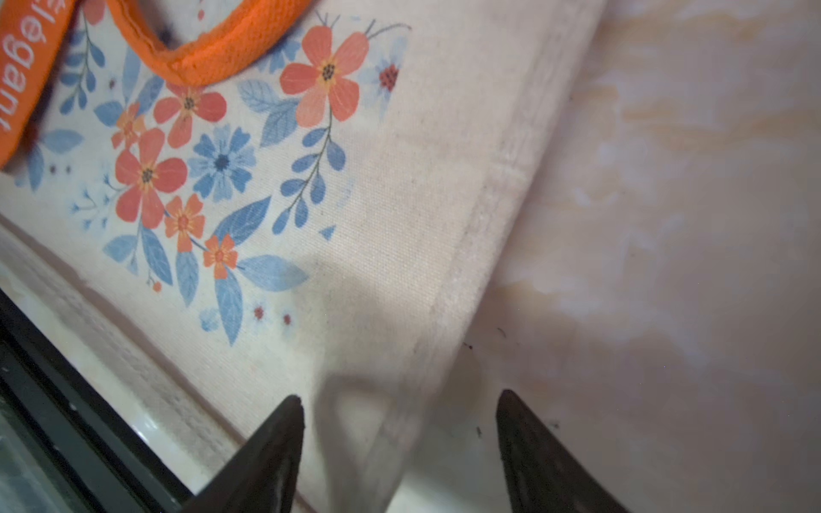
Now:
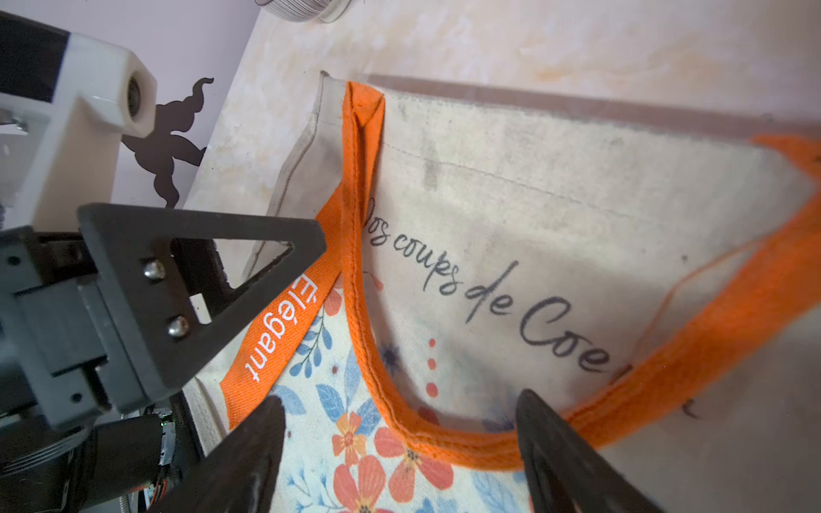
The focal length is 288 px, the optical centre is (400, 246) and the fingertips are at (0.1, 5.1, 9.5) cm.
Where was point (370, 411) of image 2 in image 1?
[148, 90]
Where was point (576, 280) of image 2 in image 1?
out of view
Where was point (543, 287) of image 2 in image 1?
out of view
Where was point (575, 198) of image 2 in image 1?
out of view
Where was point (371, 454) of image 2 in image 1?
[151, 128]
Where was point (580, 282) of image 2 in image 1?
out of view
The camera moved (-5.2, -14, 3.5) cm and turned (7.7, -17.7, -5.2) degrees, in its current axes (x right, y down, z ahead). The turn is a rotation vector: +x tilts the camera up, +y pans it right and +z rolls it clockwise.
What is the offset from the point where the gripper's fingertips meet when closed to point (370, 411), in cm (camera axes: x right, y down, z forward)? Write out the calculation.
Same point in image 1: (148, 90)
Lens distortion: small, but non-square pixels can throw off triangulation
Depth by eye ≈ 15.6 cm
Right of the camera ≈ -1.6 cm
Down from the camera ≈ 8.3 cm
From the fingertips = (right, down, depth) - fingertips = (-1.6, 8.3, 15.6) - (0.1, 5.1, 9.5) = (-1.7, 3.2, 6.1) cm
Would the fingertips close on that exact spot? no
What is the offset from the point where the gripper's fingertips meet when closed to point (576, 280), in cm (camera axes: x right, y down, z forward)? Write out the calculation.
Same point in image 1: out of view, so can't triangulate
Depth by eye ≈ 10.8 cm
Right of the camera = (x - centre x) × depth / focal length = (576 - 400) × 10.8 / 288 = 6.6 cm
Down from the camera = (y - centre y) × depth / focal length = (280 - 246) × 10.8 / 288 = 1.3 cm
From the fingertips = (right, down, depth) - fingertips = (6.6, 1.3, 10.8) - (0.1, 5.1, 9.5) = (6.5, -3.8, 1.3) cm
Would the fingertips close on that exact spot? no
